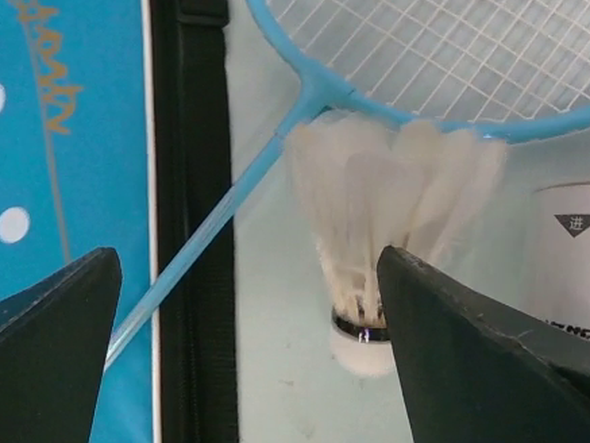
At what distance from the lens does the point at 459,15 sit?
0.196 m

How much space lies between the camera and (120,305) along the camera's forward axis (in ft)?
0.668

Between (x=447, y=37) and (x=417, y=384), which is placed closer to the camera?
(x=417, y=384)

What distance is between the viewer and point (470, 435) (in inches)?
3.67

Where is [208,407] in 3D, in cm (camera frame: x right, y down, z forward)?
(-3.3, 7.0, 20.0)

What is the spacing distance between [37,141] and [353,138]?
14.3 centimetres

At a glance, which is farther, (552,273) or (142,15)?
(142,15)

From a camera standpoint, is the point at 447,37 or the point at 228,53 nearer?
the point at 447,37

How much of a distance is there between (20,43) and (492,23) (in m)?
0.202

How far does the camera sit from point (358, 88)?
0.654 feet

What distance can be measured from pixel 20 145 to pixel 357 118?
148 mm

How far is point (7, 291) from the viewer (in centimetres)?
21.8

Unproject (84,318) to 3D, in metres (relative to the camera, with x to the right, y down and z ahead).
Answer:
(-0.048, 0.022, 0.117)

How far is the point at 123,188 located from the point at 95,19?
78mm

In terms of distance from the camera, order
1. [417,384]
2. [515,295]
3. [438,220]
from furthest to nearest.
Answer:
[515,295] → [438,220] → [417,384]

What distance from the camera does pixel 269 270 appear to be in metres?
0.206

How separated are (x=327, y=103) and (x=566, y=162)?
8.5cm

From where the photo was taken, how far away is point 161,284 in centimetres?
19.7

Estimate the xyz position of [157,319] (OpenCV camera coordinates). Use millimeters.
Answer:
(-53, 37, 200)

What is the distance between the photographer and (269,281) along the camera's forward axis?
20.5cm

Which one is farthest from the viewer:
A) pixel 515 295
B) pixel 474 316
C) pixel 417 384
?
pixel 515 295

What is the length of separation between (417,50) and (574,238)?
9.3cm

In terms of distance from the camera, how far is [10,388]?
8.2 cm
